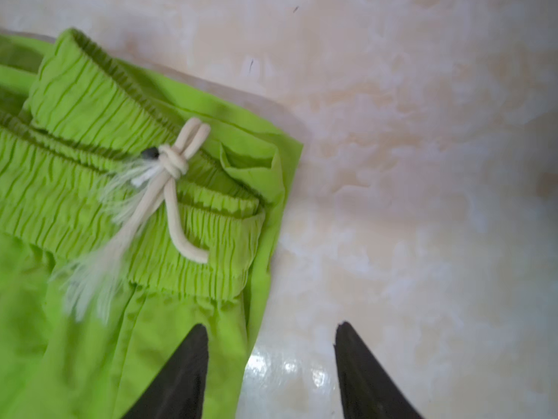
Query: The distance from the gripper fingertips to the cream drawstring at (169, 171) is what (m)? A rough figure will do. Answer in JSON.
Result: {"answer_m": 0.09}
